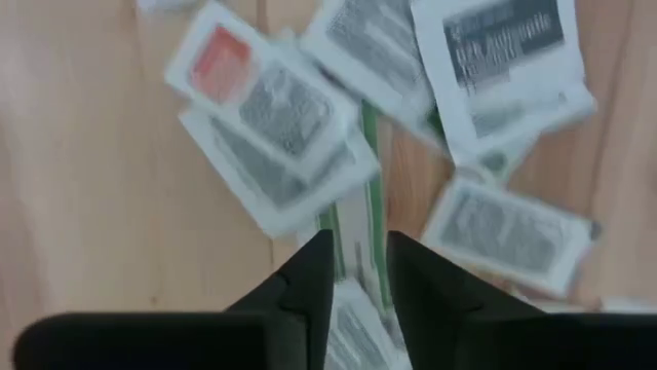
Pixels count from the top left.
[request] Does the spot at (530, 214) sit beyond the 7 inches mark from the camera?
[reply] No.
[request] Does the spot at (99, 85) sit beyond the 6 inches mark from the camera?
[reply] No.
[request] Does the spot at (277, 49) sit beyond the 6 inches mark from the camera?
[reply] No.
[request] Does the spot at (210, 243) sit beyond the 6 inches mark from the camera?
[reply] No.
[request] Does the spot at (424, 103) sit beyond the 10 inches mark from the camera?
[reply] No.
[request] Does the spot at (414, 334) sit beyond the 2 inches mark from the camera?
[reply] Yes.
